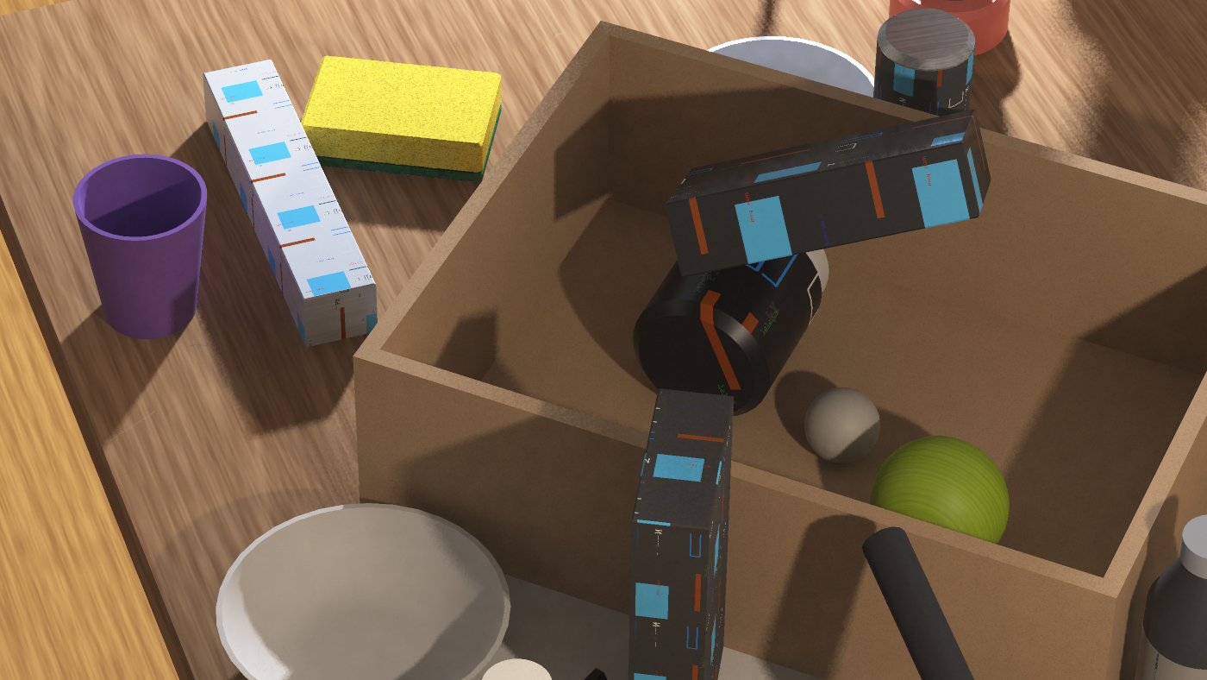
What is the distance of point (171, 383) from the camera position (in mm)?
2138

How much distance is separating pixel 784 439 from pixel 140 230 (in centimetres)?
37.5

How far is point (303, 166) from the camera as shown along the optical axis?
2.218 m

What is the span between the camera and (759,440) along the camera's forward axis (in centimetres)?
210.4

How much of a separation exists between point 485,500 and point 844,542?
7.82 inches

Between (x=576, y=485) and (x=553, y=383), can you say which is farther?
(x=553, y=383)

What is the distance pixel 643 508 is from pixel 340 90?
536 mm

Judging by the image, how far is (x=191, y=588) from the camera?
202.4cm

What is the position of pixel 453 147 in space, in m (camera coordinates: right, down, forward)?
(-0.085, -0.109, 2.249)

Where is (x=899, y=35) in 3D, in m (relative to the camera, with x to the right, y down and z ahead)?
(0.160, -0.164, 2.150)

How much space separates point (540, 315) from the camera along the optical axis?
85.68 inches

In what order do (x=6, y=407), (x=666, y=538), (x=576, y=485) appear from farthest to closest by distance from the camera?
1. (x=6, y=407)
2. (x=576, y=485)
3. (x=666, y=538)

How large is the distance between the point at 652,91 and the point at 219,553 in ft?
1.186

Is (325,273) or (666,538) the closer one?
(666,538)

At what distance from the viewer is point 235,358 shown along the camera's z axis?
2.153 metres

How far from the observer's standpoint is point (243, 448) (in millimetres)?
2101

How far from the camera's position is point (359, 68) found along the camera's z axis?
7.532ft
